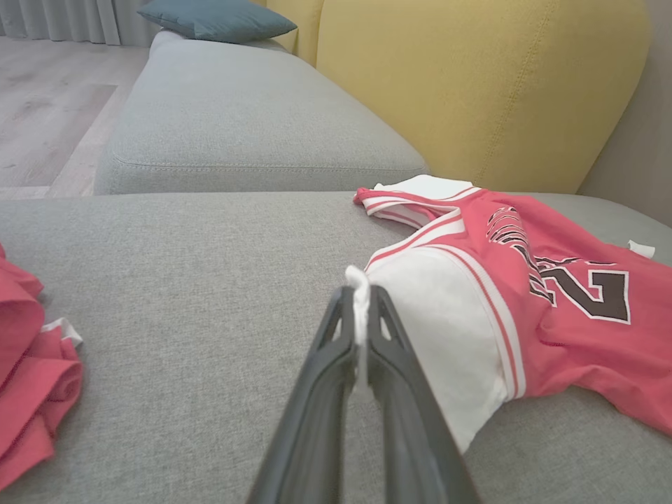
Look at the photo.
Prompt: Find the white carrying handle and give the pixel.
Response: Not in frame

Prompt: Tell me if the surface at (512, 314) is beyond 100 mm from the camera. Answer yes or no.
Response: Yes

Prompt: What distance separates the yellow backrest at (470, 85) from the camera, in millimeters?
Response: 595

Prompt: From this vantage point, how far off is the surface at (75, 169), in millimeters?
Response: 1121

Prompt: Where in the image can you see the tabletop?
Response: Not in the image

